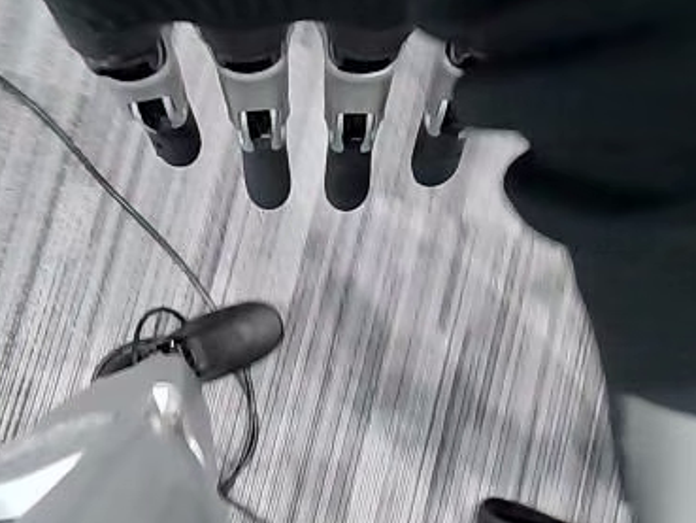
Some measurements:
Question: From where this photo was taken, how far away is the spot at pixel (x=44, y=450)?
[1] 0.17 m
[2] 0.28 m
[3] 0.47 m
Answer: [2]

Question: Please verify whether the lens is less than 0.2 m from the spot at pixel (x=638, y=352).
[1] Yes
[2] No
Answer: [1]

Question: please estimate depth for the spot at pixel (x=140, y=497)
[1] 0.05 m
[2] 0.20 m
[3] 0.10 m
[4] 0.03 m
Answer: [2]

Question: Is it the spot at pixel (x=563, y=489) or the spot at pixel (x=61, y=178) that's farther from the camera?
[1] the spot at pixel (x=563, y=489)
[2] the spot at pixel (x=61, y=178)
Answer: [1]

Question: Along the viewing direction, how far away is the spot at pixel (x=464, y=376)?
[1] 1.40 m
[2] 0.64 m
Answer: [2]

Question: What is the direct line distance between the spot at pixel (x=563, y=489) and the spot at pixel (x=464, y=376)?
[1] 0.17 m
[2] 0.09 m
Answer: [1]

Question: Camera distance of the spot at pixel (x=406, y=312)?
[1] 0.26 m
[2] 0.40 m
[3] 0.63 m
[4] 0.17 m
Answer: [3]

